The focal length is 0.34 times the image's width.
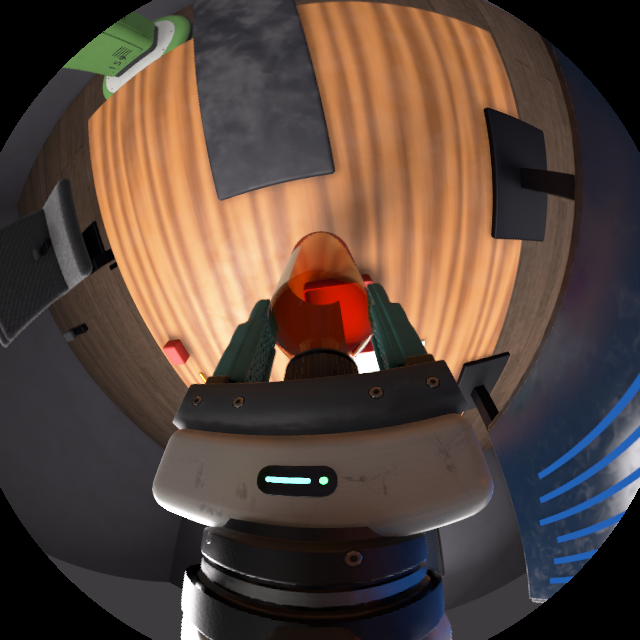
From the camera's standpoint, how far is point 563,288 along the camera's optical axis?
15.6cm

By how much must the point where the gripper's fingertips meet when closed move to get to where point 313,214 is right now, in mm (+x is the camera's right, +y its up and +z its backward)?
(-9, 131, -112)

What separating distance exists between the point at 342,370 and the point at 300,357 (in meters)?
0.020

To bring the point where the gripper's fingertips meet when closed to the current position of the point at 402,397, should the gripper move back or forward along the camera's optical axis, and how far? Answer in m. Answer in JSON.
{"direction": "back", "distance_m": 0.098}

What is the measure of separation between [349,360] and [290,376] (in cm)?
2.7

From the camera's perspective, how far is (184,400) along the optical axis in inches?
2.59

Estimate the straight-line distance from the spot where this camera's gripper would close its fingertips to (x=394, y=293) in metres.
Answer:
0.212

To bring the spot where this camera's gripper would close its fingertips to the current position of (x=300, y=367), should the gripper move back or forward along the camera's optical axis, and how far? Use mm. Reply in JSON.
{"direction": "back", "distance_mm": 67}

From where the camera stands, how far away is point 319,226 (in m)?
0.274

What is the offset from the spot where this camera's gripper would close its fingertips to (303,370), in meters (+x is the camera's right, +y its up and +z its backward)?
(-0.007, -0.028, 0.070)

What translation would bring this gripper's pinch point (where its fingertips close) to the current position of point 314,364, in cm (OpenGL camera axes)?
(-0.2, -2.6, 6.9)

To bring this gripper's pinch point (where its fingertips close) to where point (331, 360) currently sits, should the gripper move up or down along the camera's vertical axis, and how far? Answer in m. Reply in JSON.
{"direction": "down", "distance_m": 0.024}

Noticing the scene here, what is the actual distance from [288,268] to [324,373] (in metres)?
0.092

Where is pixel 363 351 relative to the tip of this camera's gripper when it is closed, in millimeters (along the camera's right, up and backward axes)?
(73, -61, -203)

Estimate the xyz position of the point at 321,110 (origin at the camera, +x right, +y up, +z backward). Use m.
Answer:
(0.002, 0.253, -0.176)

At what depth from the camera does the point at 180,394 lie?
175.2 centimetres

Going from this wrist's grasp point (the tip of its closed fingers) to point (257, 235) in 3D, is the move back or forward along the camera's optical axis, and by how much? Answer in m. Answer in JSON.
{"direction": "forward", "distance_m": 0.127}

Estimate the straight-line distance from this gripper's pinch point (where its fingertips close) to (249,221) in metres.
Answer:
0.198

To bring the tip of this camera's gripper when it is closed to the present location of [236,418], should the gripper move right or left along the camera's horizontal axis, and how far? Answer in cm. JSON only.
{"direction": "left", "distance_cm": 2.6}

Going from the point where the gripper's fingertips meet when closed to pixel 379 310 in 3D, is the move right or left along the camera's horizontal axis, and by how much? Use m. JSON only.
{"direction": "right", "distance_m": 0.031}
